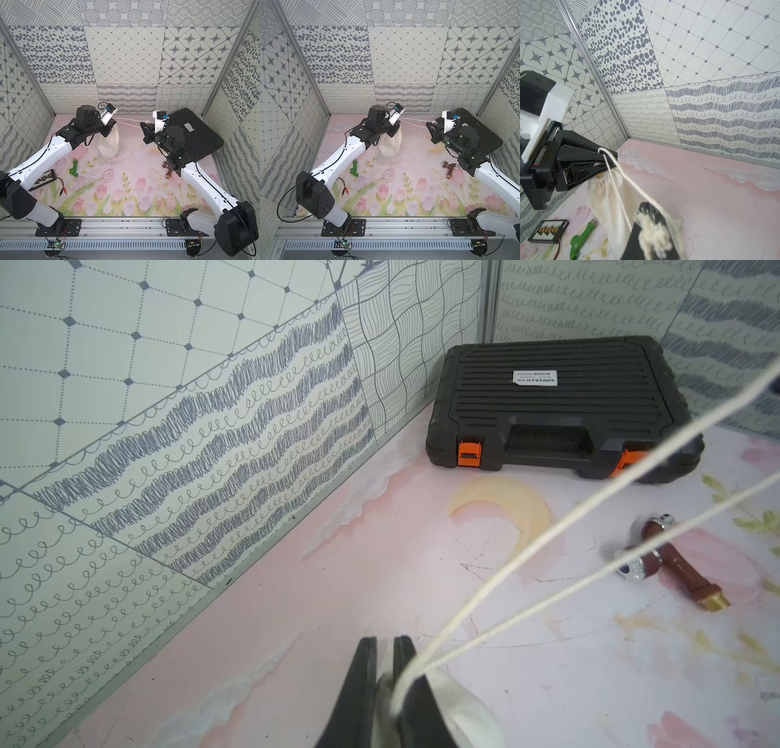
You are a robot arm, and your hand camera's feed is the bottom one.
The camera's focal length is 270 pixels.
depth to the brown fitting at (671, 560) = 33.7 centimetres
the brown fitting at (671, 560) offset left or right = 35.4 centimetres right
